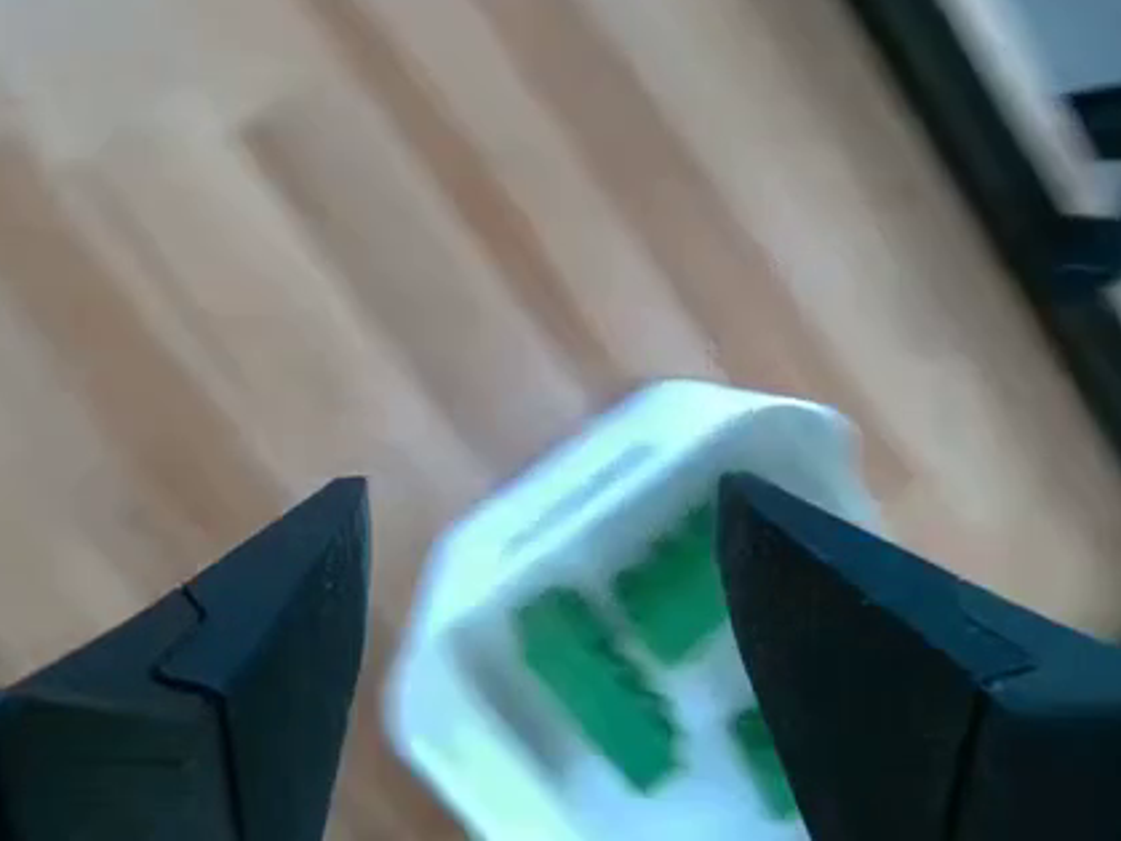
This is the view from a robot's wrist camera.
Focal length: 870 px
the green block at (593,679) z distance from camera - 0.275 metres
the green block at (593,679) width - 0.026 metres
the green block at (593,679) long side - 0.070 metres
